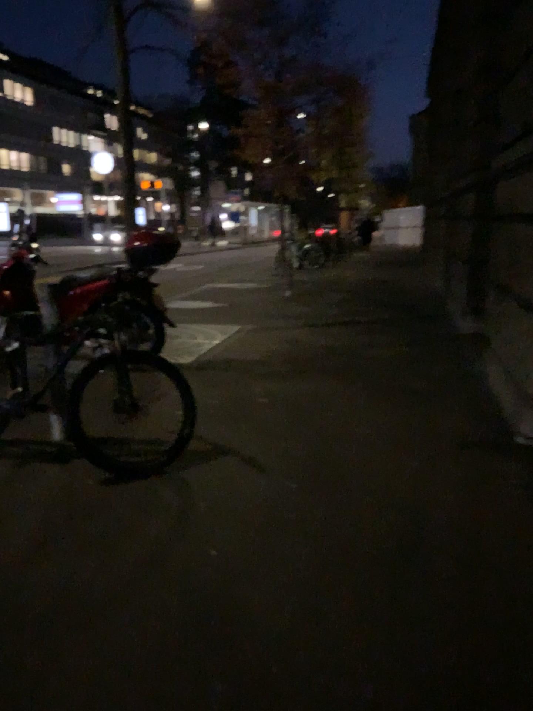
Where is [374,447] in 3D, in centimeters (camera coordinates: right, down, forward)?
(63, 57, 341)

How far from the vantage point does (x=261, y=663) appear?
5.84ft

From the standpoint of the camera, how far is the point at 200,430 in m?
3.70

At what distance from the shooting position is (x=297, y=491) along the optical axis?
9.44 feet

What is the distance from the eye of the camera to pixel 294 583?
2166 mm

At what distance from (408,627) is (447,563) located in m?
0.42

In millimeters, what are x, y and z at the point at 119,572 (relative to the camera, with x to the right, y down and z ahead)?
(-546, 839, 2225)

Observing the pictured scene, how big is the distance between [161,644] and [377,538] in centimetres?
100

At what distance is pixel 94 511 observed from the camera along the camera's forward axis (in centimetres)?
268

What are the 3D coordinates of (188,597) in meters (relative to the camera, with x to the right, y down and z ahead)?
(-0.27, 0.87, 2.08)

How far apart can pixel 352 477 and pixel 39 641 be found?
1652 millimetres

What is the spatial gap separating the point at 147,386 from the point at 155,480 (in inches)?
50.5

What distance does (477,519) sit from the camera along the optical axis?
2594 millimetres

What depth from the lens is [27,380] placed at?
11.1 ft

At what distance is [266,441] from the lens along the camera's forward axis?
3506mm

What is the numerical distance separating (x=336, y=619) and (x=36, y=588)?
1069mm

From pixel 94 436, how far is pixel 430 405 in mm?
2244

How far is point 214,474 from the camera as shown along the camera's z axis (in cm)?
306
